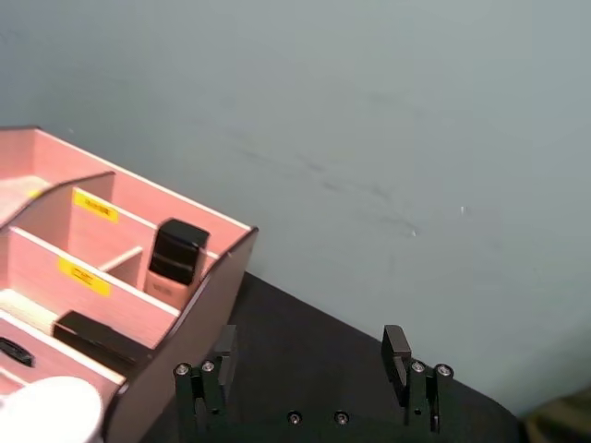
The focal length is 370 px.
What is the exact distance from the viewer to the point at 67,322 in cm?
27.4

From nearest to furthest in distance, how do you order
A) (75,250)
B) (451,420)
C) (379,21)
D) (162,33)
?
1. (451,420)
2. (75,250)
3. (379,21)
4. (162,33)

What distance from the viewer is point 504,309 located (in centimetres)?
44.6

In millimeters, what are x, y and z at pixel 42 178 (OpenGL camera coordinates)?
(-286, 49, -410)

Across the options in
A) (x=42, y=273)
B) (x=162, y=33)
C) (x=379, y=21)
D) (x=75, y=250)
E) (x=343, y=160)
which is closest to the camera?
(x=42, y=273)

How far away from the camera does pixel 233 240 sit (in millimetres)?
362

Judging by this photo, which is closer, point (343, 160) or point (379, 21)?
point (379, 21)

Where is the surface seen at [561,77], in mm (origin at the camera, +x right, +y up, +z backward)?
(268, 143, -359)

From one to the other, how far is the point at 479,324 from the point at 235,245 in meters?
0.343

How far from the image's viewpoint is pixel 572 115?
1.199ft

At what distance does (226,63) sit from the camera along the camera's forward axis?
1.539 feet

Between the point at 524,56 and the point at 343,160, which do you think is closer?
the point at 524,56

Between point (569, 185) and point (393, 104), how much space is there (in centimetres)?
20.6

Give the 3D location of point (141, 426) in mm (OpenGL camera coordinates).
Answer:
(-113, -153, -269)

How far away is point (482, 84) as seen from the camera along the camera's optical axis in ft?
1.255

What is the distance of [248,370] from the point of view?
0.371 m

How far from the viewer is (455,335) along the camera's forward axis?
47.7 cm

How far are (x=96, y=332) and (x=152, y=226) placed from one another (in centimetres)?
9.6

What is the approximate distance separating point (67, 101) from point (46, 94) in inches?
1.74

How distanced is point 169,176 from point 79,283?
29.6 cm

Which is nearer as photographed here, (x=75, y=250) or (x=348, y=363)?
(x=75, y=250)

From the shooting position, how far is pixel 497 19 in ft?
1.187

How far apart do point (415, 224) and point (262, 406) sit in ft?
0.891
